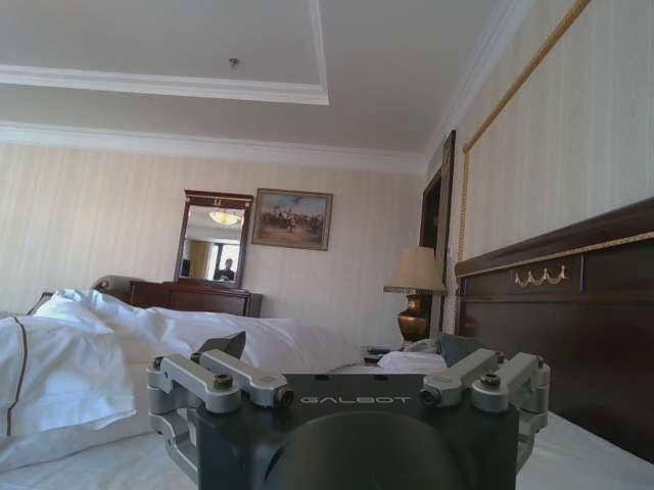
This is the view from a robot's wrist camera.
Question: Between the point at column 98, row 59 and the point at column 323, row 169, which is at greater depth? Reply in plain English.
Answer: Comparing the point at column 323, row 169 and the point at column 98, row 59, the more distant object is the point at column 323, row 169.

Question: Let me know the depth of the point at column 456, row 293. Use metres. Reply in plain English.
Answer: The depth of the point at column 456, row 293 is 2.22 metres.

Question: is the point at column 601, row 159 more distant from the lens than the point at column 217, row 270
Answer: no

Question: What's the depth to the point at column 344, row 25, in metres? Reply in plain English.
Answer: The point at column 344, row 25 sits 2.32 metres from the camera.

